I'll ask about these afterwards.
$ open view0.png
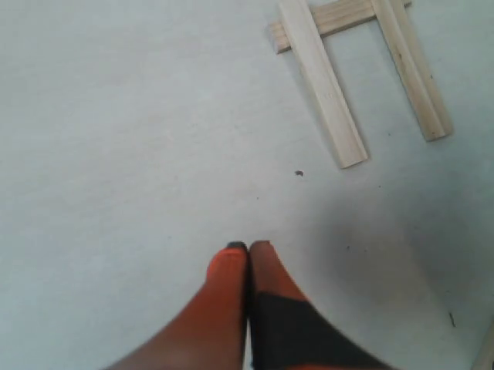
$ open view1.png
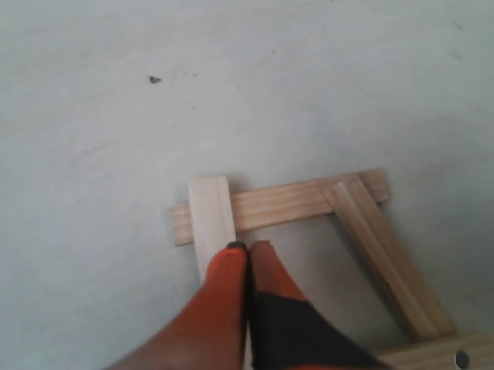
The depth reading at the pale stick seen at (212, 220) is 16.8 cm.
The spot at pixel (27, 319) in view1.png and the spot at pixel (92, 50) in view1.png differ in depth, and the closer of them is the spot at pixel (27, 319) in view1.png.
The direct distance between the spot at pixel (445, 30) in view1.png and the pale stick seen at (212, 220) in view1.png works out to 20.6 cm.
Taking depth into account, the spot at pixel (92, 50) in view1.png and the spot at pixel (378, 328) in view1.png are 19.3 cm apart.
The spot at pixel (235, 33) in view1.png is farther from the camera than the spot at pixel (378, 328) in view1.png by 4.5 cm.
